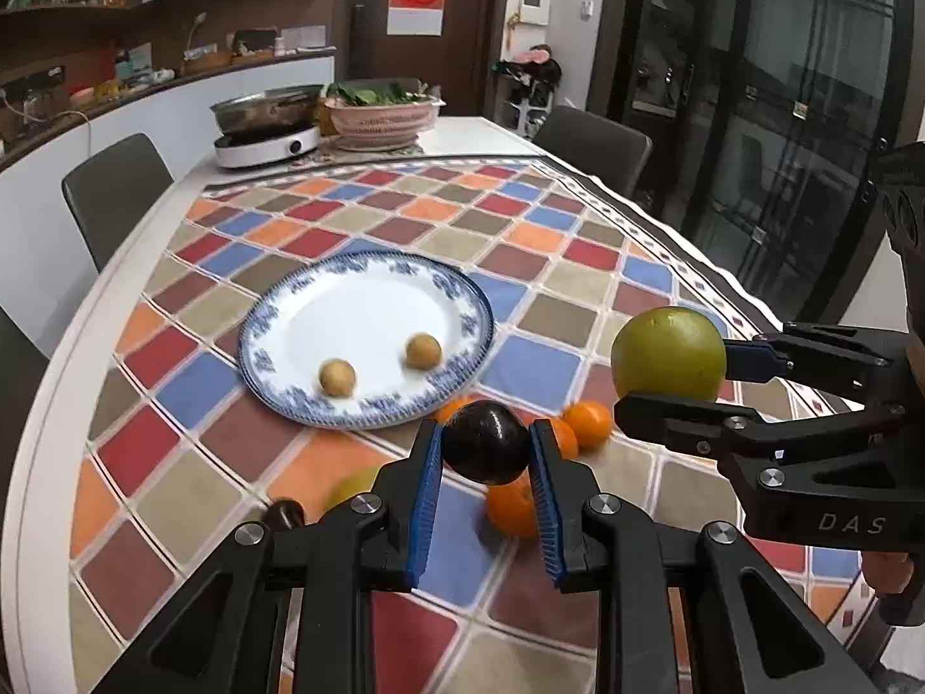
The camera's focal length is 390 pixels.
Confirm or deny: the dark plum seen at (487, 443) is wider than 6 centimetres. no
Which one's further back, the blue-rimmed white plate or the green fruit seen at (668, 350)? blue-rimmed white plate
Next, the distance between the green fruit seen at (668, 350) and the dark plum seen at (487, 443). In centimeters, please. 7.3
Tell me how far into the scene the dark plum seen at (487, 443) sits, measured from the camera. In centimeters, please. 11.3
